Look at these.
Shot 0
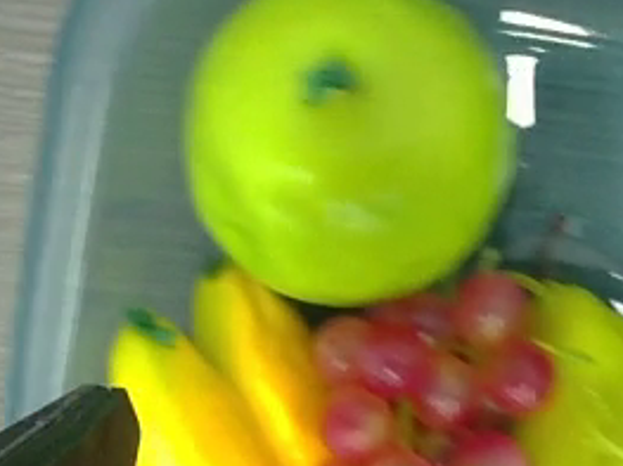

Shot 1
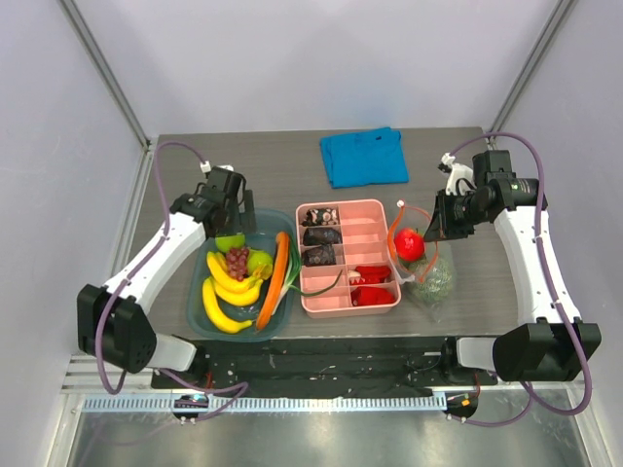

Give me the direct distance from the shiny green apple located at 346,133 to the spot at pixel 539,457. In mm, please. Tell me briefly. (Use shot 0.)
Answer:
Looks like 89 mm.
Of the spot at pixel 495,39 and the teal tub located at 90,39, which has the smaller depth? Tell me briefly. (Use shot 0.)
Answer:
The teal tub located at 90,39, I think.
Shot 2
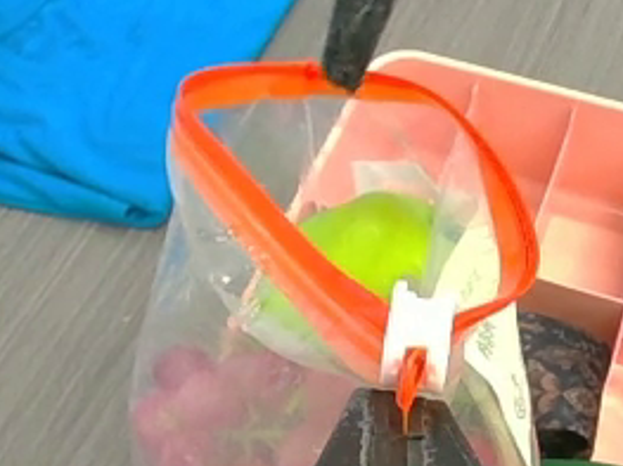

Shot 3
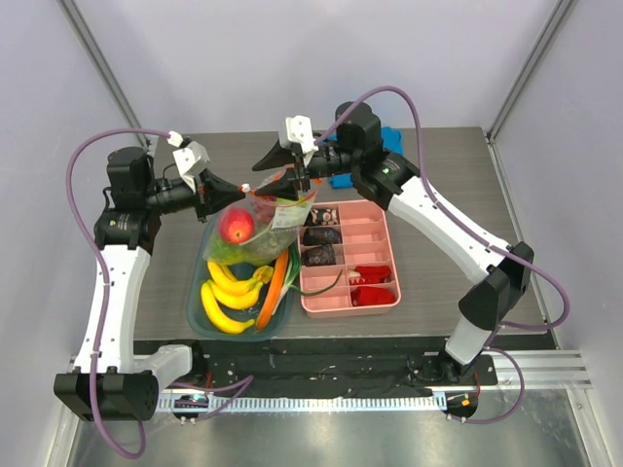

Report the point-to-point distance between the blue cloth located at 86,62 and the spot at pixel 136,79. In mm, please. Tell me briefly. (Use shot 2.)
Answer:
40 mm or so.
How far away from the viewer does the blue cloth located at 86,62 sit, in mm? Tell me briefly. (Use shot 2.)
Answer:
Approximately 668 mm.
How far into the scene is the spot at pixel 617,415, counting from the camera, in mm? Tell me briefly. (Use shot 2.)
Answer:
Looks like 490 mm.
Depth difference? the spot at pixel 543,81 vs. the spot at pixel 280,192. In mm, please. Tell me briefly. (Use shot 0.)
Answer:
The spot at pixel 543,81 sits 62 mm further back.
